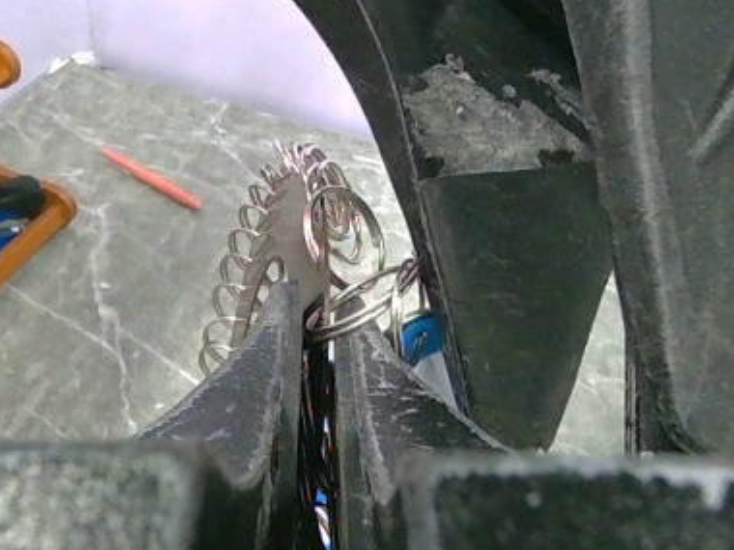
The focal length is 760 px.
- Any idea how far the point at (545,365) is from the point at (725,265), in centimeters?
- 3.6 cm.
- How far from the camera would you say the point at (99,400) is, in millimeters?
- 566 mm.
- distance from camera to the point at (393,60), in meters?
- 0.134 m.
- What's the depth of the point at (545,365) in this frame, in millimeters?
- 126 mm.
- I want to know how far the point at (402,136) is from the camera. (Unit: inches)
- 5.3 in.
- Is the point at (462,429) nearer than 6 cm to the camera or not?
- No.
